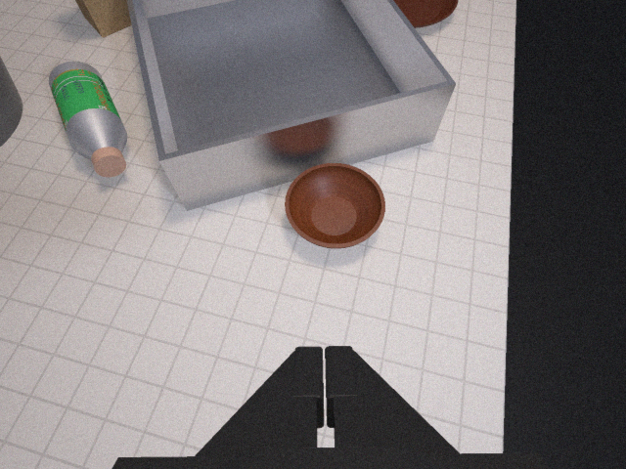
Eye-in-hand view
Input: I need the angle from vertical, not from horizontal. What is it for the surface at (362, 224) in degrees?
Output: 51
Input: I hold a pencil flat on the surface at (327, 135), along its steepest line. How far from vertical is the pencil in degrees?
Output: 0
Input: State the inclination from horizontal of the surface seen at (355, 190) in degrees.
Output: 42
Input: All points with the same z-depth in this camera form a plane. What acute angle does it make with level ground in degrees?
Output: 28
